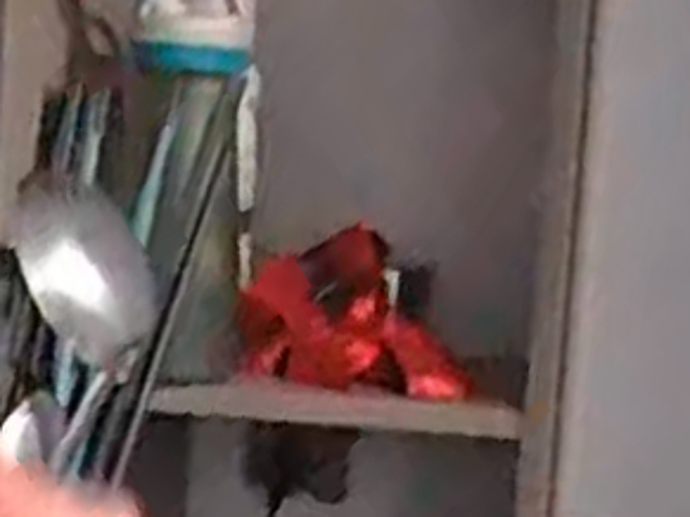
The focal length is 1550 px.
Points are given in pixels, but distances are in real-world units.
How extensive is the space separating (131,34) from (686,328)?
1.472 feet

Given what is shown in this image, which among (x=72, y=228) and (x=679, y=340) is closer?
(x=72, y=228)

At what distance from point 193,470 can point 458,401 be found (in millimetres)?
328

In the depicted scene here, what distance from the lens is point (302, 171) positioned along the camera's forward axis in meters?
1.500

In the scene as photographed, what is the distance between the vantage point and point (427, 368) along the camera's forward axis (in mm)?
1011

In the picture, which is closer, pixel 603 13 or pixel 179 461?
pixel 603 13

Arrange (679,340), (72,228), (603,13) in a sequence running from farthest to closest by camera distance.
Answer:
1. (679,340)
2. (603,13)
3. (72,228)

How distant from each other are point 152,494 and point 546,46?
48.9cm

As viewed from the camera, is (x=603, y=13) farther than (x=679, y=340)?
No

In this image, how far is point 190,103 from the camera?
1019 millimetres

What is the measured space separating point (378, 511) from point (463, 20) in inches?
15.05

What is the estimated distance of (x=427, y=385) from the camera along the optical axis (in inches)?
39.46

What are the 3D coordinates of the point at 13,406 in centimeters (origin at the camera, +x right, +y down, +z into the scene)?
(-10.1, 4.6, 48.8)

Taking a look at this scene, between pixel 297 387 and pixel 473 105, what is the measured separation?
0.344 m

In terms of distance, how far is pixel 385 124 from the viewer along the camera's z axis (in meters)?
1.370

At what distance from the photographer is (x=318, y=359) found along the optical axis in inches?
40.33

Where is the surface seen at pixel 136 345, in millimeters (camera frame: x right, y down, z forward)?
(-64, 27, 490)

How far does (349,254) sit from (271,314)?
8.6 centimetres

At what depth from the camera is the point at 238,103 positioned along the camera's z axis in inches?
39.98

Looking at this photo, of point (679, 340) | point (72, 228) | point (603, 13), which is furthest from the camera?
point (679, 340)

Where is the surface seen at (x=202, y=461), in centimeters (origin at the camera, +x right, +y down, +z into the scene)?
(-11.0, 15.9, 122.6)

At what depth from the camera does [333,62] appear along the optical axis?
1390mm

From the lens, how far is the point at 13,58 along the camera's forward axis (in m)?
0.971
